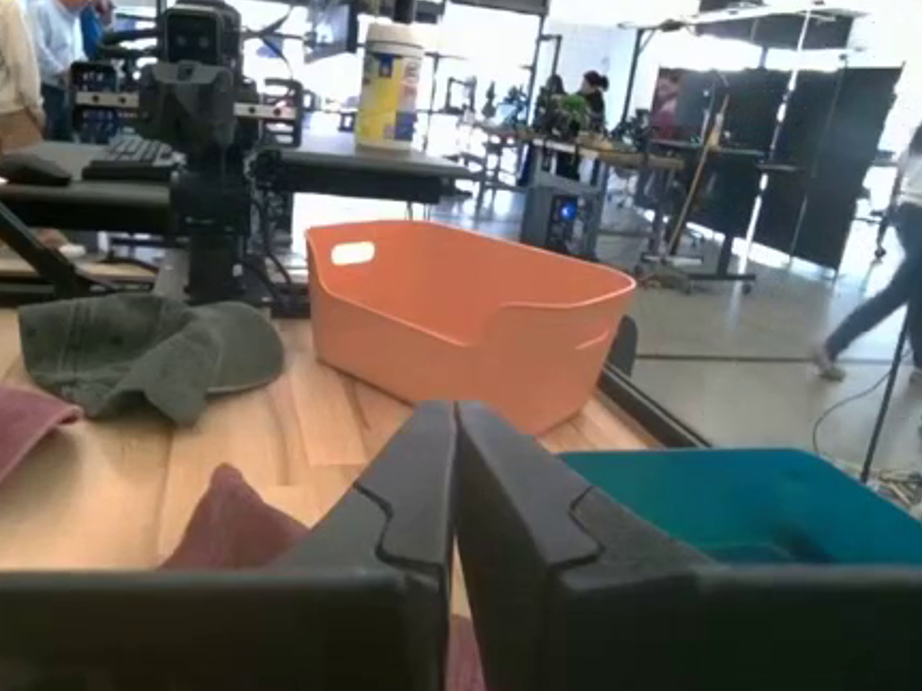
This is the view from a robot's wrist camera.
Which ways, and how much each, should the gripper shift so its fingertips land on the workstation located at 99,469, in cm? Answer: 19.6 centimeters left, 19.5 centimeters down, 28.1 centimeters forward.
